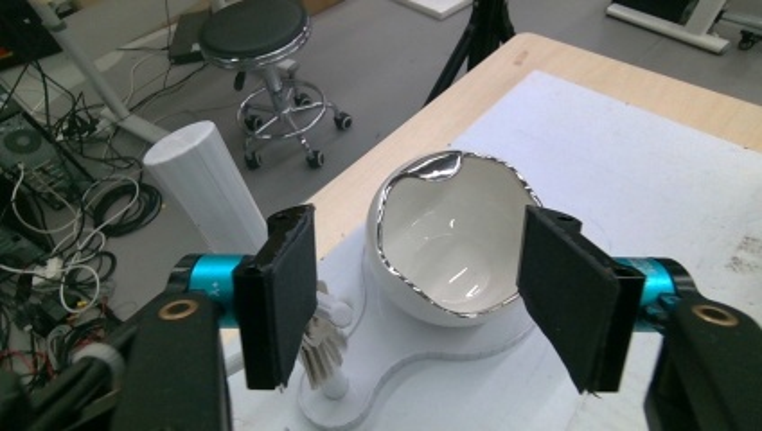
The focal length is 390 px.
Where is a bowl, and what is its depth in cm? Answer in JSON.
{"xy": [450, 246], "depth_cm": 34.5}
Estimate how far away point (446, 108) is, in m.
0.524
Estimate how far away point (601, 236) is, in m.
0.369
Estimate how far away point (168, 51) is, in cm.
193.2
